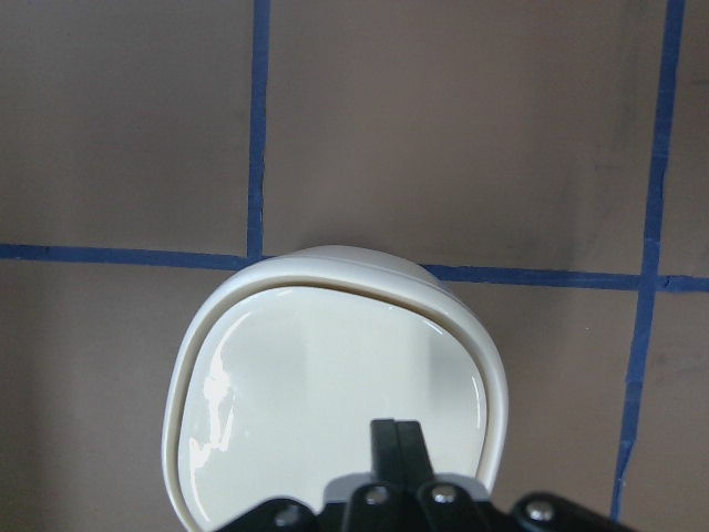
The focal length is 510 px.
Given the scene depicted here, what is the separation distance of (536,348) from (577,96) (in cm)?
15.4

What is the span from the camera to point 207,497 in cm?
19.8

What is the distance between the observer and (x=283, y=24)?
0.306m

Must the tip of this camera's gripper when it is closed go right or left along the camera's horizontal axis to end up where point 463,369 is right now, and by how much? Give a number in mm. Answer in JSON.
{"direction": "right", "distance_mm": 27}

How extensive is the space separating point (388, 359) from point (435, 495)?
77 millimetres

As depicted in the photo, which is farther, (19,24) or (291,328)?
(19,24)

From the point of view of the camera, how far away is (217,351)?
7.49 inches

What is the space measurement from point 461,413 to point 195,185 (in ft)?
0.721

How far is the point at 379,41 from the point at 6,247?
275 millimetres

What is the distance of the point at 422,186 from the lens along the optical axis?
0.313m

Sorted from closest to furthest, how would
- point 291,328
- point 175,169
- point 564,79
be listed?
point 291,328
point 564,79
point 175,169

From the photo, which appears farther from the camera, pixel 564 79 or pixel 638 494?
pixel 638 494

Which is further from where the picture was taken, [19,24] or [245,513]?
[19,24]

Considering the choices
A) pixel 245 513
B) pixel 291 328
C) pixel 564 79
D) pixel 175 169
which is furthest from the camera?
pixel 175 169

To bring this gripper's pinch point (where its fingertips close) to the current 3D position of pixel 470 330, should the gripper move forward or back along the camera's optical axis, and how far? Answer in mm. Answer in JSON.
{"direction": "forward", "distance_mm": 29}

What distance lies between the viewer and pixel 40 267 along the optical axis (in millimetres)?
336

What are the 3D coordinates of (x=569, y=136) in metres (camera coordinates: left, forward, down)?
(-0.124, 0.304, -0.075)

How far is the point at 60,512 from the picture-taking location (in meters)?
0.360

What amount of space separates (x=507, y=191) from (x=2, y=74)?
323 mm

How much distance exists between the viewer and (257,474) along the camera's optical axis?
196 millimetres

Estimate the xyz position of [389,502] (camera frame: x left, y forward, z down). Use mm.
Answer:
(-6, 110, 52)

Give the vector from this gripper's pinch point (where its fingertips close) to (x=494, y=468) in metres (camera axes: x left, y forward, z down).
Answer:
(-0.040, 0.037, 0.019)

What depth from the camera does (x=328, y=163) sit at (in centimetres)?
31.5

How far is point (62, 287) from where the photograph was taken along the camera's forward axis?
1.106 ft

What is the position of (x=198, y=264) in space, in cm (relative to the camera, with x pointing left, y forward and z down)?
(10.4, 32.8, 0.1)

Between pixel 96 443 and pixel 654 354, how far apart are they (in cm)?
37.1

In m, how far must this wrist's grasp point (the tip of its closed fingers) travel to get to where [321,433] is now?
0.041
